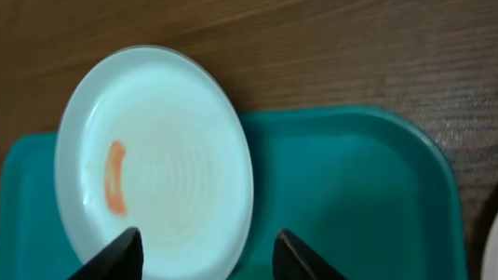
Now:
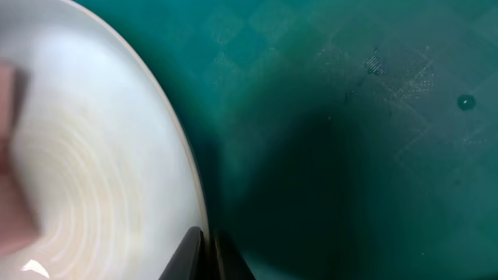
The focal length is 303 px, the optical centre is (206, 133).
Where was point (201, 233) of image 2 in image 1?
on the gripper
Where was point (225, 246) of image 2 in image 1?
on the gripper
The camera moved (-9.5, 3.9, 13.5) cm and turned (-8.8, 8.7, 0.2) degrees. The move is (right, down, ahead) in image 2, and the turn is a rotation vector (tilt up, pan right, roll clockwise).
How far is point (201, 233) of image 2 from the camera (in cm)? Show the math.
Match in image 1: it moves with the camera, so can't triangulate
Depth ~ 8.9 cm
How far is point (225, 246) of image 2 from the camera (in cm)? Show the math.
Match in image 1: it moves with the camera, so can't triangulate
Depth ~ 7.7 cm
